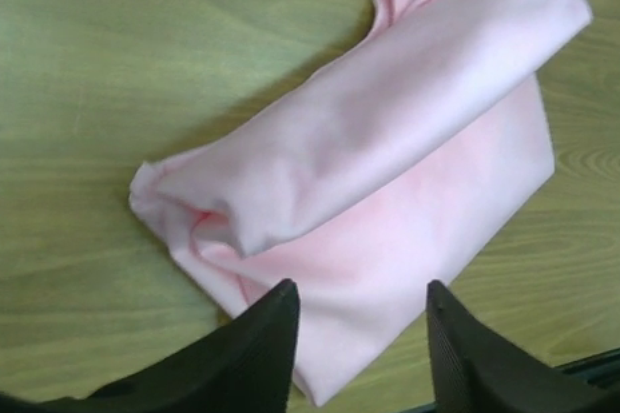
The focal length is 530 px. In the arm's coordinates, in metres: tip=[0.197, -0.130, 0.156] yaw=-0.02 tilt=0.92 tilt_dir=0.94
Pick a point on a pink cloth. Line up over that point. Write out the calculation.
Pink cloth: at (368, 185)
Where the gripper would land: (246, 245)
Offset right in the image: about 0.052 m
Offset up in the image: about 0.022 m
Image right, in the arm's axes = (cos(yaw), sin(yaw)) = (cos(-0.02), sin(-0.02)) = (1.000, -0.020)
Image up, in the arm's axes = (-sin(yaw), cos(yaw)) = (0.020, 1.000)
Move = offset right * image right + offset up * image up = 0.052 * (1.000, -0.020) + 0.022 * (0.020, 1.000) = (0.052, 0.021) m
New position = tip + move = (0.197, -0.130) + (0.052, 0.021) = (0.249, -0.109) m
Length of the move = sqrt(0.052^2 + 0.021^2) = 0.056 m
Lined up to begin with (within 0.02 m)? 0.056 >= 0.02, so no
